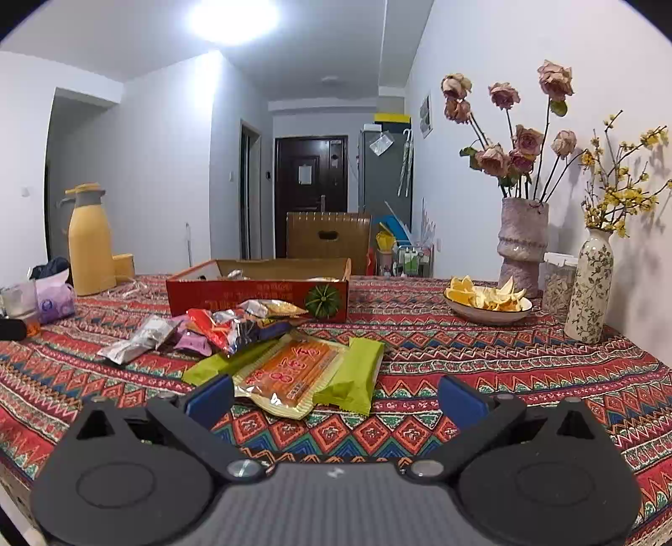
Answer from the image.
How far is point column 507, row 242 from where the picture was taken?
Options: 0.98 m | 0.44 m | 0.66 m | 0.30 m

0.66 m

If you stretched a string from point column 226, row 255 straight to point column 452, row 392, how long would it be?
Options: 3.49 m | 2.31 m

3.49 m

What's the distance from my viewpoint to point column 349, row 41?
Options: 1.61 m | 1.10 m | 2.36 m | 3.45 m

2.36 m

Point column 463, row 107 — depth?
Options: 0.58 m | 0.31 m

0.58 m

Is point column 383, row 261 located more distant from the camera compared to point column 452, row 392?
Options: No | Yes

Yes

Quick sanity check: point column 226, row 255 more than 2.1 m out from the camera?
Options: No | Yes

Yes

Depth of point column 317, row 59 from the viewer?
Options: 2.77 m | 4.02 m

2.77 m

